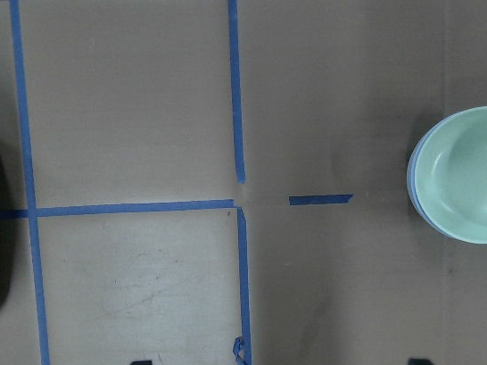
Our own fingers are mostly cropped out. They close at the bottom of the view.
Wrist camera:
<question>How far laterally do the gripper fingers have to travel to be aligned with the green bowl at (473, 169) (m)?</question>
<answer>0.241 metres right</answer>
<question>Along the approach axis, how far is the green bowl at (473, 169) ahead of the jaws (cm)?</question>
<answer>31.7 centimetres</answer>
